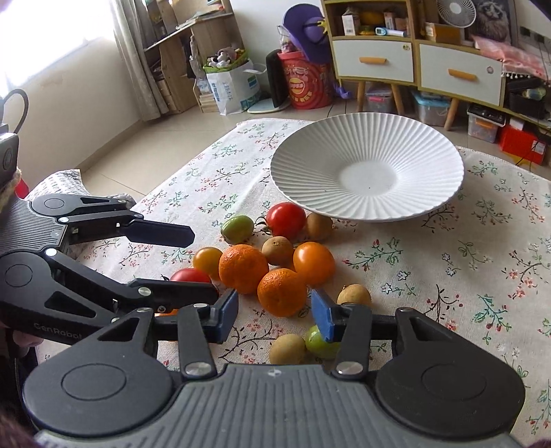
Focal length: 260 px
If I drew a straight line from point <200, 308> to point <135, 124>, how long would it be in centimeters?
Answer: Around 247.6 centimeters.
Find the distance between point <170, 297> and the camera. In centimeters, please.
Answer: The depth is 13.3 centimeters.
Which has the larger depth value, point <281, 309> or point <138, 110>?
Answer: Point <138, 110> is the more distant one.
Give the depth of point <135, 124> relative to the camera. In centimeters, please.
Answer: Approximately 196.8 centimeters.
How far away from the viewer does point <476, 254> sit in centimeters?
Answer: Somewhere near 18.2 centimeters.
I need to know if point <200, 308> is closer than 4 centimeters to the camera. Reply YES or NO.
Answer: NO
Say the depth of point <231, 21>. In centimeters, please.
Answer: About 129.9 centimeters from the camera.
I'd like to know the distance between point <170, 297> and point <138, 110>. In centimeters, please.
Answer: It comes to 247.7 centimeters.
